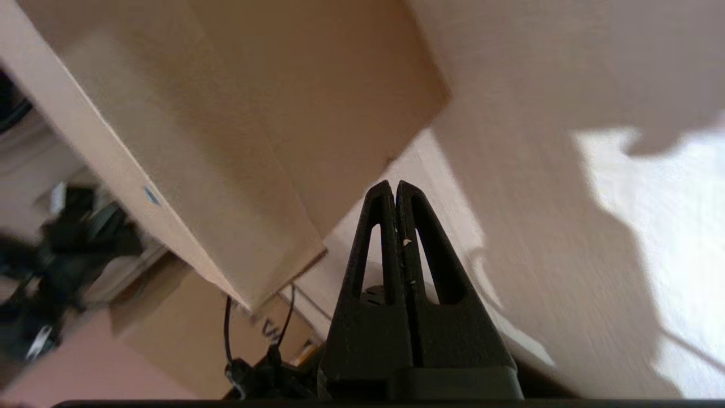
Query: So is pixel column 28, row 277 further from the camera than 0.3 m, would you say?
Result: yes
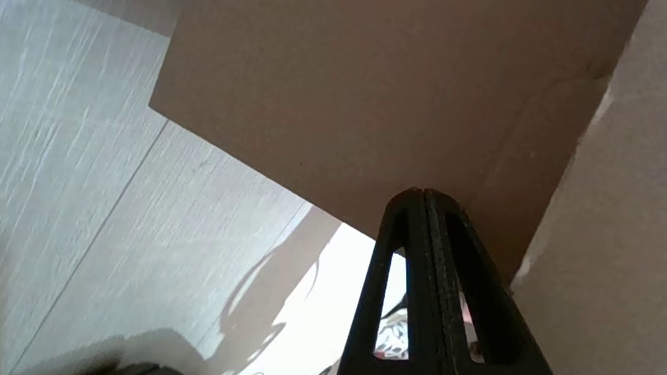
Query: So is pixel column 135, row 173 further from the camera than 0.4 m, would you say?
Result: no
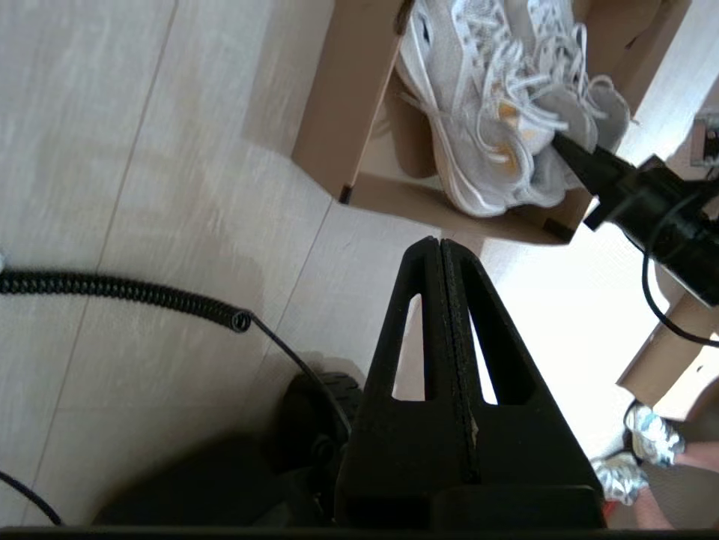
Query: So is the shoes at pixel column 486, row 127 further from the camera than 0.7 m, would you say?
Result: no
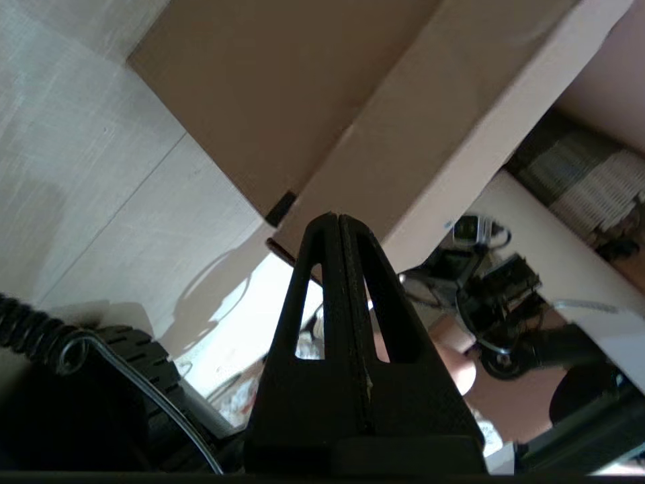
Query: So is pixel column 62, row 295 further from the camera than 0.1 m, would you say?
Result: yes
